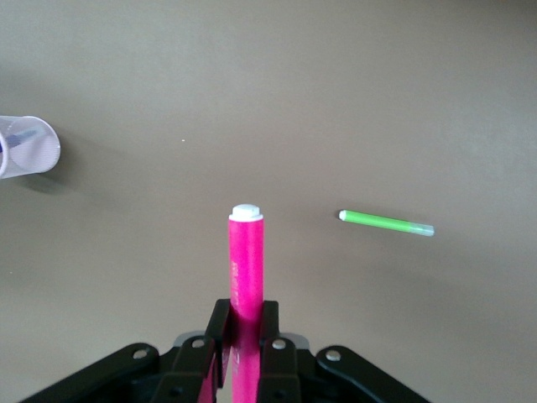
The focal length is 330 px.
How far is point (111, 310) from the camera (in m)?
0.528
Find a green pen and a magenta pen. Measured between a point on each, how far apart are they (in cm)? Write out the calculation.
Green pen: pixel (347, 216), depth ≈ 45.8 cm
Magenta pen: pixel (247, 217), depth ≈ 14.2 cm
Gap across the image ≈ 12.0 cm
Depth gap = 45.8 − 14.2 = 31.6 cm
Distance = √(gap across the image² + depth gap²) = √(12.0² + 31.6²) = 33.8 cm
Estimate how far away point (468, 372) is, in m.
0.510
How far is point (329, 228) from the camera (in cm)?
47.3
